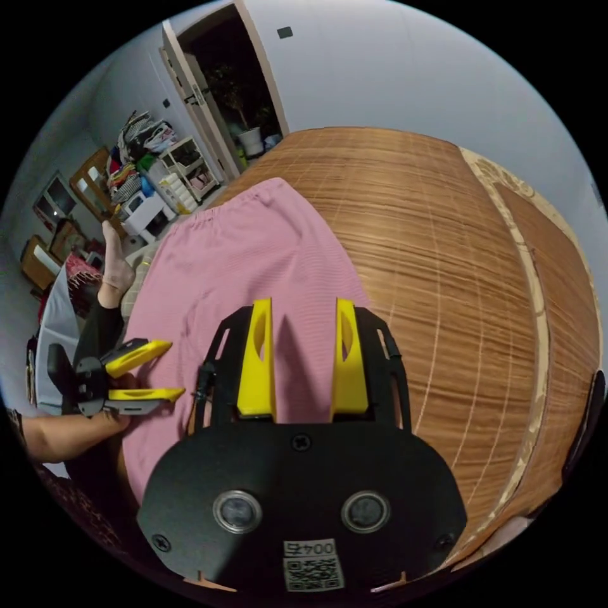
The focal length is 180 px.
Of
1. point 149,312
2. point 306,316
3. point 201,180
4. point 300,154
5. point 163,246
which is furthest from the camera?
point 201,180

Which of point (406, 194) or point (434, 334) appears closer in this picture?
point (434, 334)

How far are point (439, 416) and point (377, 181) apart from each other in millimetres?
457

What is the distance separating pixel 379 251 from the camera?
248 millimetres

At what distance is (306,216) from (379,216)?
132mm

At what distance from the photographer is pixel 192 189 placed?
60.17 inches

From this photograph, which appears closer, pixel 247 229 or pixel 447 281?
pixel 447 281

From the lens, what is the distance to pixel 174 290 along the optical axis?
0.29 metres

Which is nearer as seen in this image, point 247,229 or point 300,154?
point 247,229

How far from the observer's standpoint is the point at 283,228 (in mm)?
294

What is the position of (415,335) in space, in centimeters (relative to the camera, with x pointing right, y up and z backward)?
(13.4, -3.4, -18.8)

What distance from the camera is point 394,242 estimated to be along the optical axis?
0.25m

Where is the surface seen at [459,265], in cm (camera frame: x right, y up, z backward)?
(24.0, 6.5, -20.7)

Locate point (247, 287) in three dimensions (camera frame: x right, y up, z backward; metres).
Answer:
(-0.085, 0.029, -0.255)

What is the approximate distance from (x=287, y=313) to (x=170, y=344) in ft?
0.69

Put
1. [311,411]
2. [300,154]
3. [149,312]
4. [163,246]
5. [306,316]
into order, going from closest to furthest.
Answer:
1. [311,411]
2. [306,316]
3. [149,312]
4. [163,246]
5. [300,154]

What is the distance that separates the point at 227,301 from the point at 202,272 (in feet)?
0.33

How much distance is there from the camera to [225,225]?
1.094 feet

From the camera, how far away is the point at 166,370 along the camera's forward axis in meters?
0.23

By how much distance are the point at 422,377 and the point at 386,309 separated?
0.10 m

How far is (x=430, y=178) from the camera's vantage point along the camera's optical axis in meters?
0.31

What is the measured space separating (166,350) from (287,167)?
0.57 meters

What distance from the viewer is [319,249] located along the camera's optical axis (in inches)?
10.13
